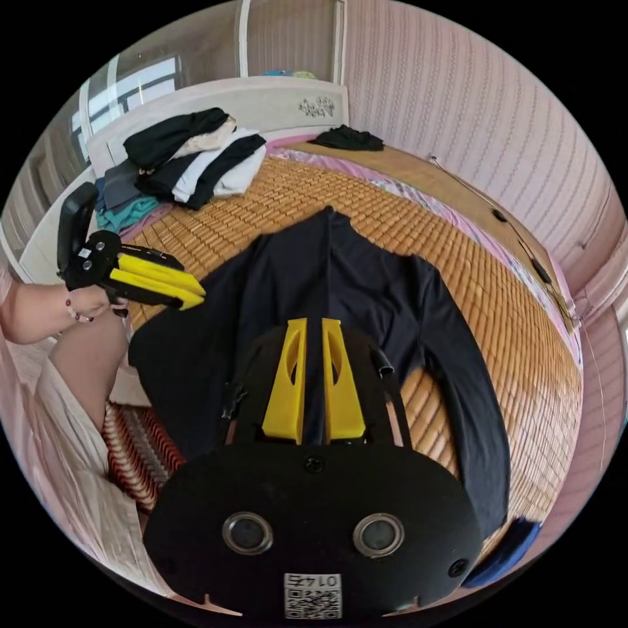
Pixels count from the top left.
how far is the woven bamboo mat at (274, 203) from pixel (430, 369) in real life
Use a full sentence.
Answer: Measured in 3D, the distance from pixel (430, 369) to the woven bamboo mat at (274, 203) is 59 centimetres.
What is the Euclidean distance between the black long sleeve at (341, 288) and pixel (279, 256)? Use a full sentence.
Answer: A string stretched from the black long sleeve at (341, 288) to pixel (279, 256) would measure 14 centimetres.
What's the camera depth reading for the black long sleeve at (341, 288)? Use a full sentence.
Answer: In this image, the depth of the black long sleeve at (341, 288) is roughly 34 centimetres.
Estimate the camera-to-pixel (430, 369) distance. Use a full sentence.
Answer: Pixel (430, 369) sits 27 centimetres from the camera.
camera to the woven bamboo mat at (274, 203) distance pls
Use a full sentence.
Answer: Measured from the camera, the woven bamboo mat at (274, 203) is 49 centimetres away.
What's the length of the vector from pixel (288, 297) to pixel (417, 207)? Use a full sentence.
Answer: The real-world distance between pixel (288, 297) and pixel (417, 207) is approximately 62 centimetres.
